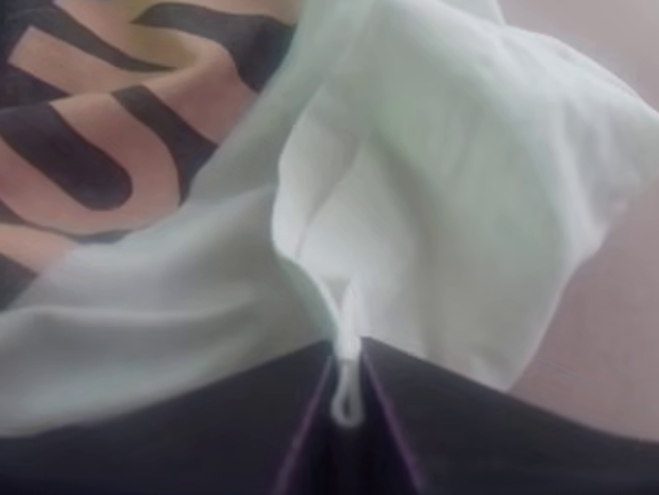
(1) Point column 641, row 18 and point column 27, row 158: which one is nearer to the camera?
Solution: Point column 27, row 158
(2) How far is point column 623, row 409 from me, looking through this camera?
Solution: Roughly 17.6 centimetres
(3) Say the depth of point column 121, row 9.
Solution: Roughly 18.6 centimetres
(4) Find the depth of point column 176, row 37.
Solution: Roughly 17.9 centimetres
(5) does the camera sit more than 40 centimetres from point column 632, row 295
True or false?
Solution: False
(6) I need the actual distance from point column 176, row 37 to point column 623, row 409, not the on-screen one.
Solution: Roughly 18.2 centimetres
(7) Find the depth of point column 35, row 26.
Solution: Roughly 18.1 centimetres
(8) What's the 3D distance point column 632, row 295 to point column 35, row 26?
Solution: Roughly 21.9 centimetres
